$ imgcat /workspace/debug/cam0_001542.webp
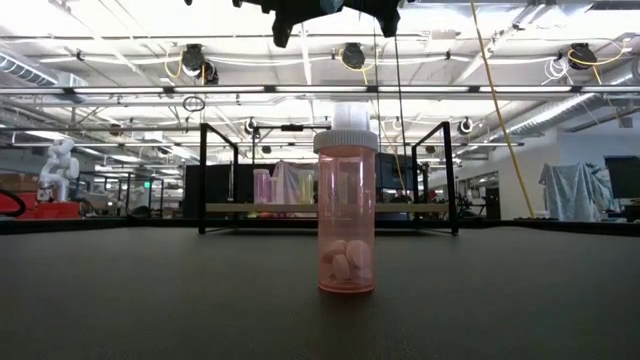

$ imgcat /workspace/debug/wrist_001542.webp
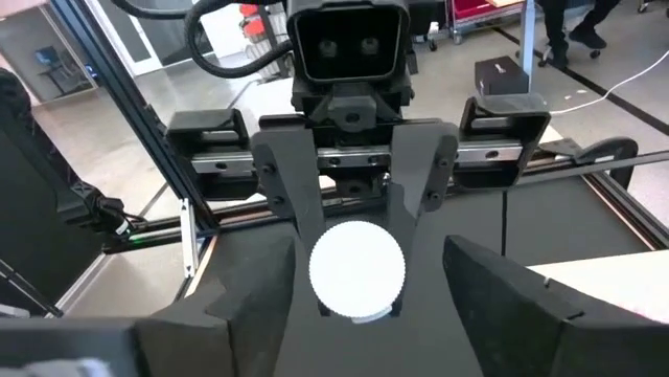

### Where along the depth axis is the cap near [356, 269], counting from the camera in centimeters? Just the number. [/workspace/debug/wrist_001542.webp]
9.7

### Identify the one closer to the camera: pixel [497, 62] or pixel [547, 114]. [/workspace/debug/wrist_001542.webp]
pixel [547, 114]

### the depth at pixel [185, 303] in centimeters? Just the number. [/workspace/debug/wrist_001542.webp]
6.2

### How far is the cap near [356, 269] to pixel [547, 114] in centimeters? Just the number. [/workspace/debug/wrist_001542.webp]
12.3

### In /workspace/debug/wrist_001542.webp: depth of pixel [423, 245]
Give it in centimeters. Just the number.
54.8

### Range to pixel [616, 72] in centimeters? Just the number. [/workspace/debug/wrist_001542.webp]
253.4

